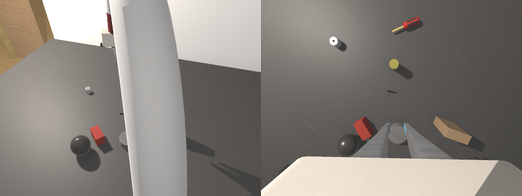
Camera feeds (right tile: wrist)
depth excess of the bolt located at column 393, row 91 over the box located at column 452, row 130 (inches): 3
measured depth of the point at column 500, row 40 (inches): 13
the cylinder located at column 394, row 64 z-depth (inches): 12
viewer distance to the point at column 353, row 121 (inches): 15
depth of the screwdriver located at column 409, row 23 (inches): 12
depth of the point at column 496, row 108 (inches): 14
